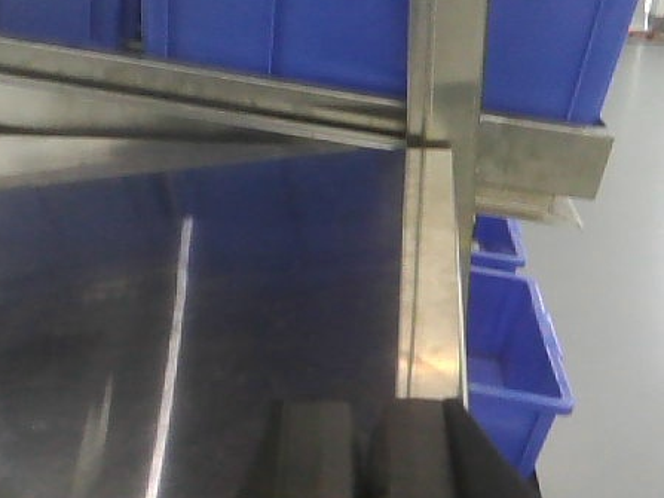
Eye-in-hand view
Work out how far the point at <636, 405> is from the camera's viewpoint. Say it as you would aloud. One thousand four hundred thirty-eight millimetres
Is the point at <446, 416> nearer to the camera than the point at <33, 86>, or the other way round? The point at <446, 416>
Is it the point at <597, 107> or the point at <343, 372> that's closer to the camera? The point at <343, 372>
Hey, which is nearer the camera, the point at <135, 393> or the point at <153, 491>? The point at <153, 491>
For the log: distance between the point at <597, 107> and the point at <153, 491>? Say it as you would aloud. Five hundred sixty-seven millimetres
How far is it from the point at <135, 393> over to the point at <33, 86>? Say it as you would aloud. Four hundred thirty-six millimetres
